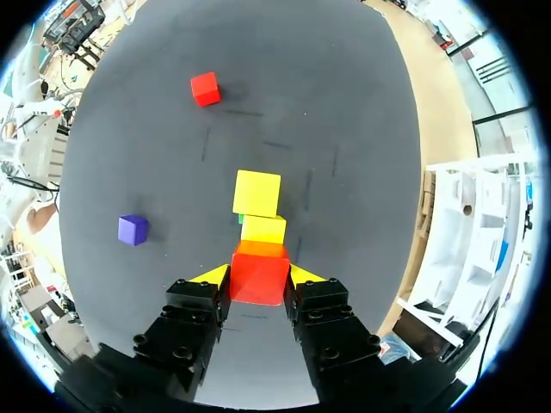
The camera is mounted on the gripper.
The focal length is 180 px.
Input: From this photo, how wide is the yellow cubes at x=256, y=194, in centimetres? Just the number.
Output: 3.0
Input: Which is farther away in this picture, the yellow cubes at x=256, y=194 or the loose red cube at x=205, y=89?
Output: loose red cube
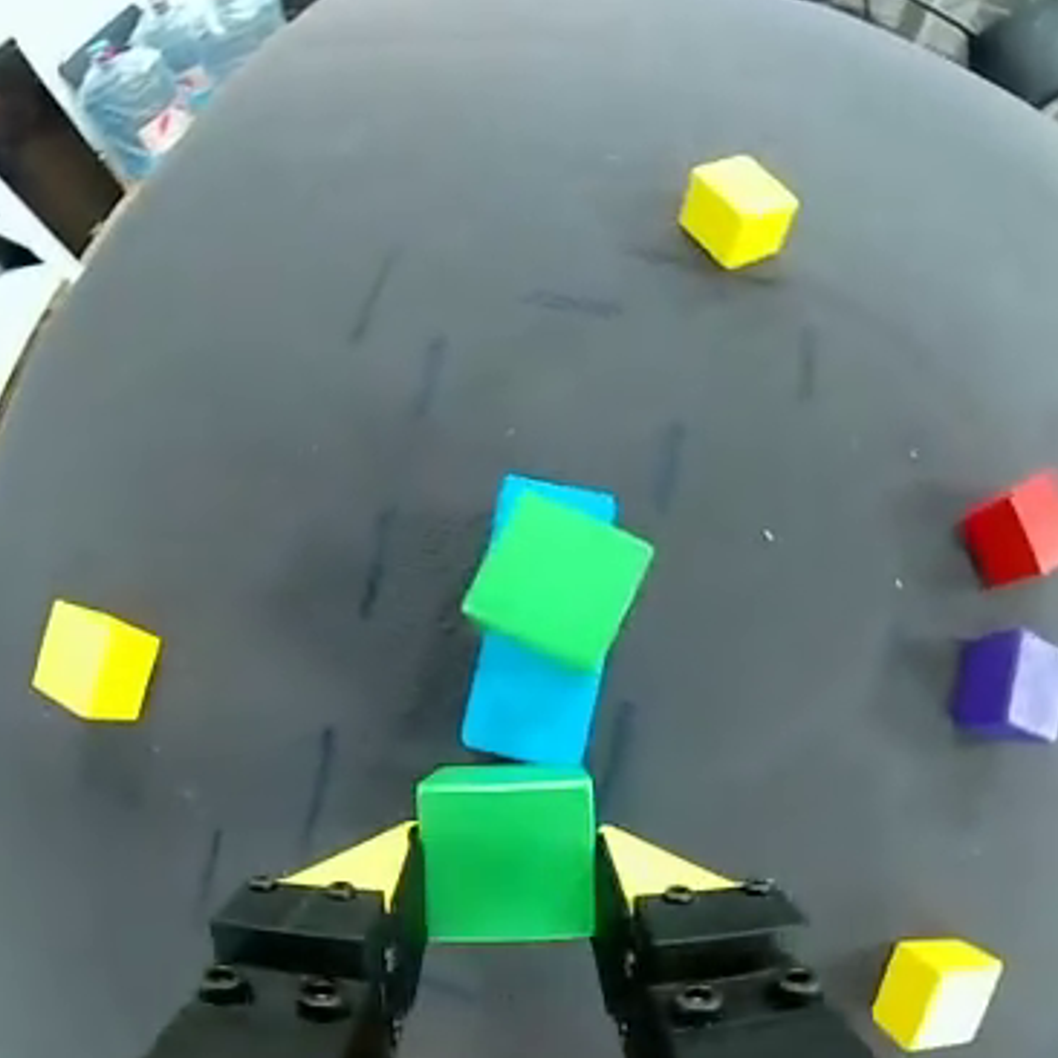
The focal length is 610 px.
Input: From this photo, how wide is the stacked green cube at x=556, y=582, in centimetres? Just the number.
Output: 3.0
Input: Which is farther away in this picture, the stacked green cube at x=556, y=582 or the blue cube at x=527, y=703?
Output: blue cube
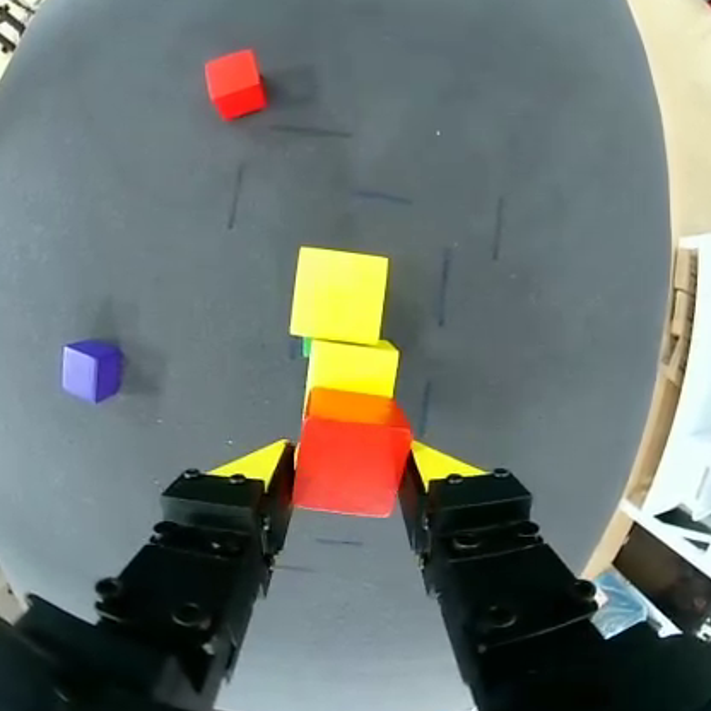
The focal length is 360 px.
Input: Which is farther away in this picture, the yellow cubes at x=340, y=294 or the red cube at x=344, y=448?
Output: yellow cubes
